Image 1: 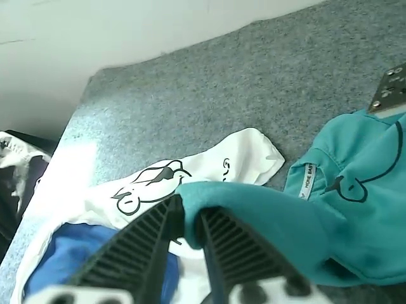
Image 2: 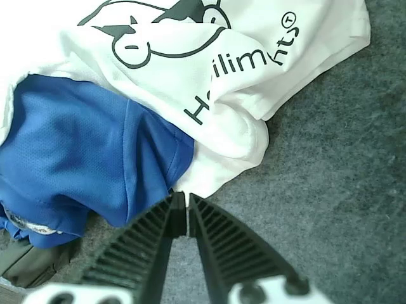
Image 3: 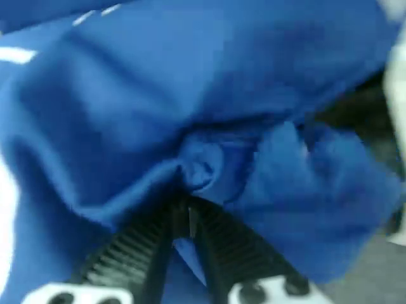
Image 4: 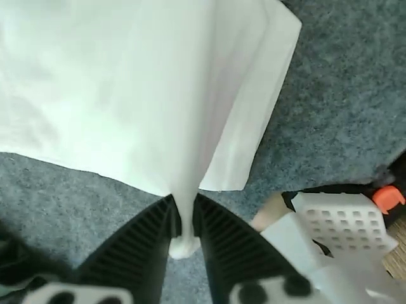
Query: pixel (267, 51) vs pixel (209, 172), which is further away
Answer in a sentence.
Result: My answer is pixel (209, 172).
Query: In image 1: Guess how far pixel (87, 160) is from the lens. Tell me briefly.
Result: Approximately 46.7 centimeters.
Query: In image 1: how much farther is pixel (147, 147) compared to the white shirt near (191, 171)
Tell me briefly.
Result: 8.5 centimeters.
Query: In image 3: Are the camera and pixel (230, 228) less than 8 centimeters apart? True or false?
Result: False
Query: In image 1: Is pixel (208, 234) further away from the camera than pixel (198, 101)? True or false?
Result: False
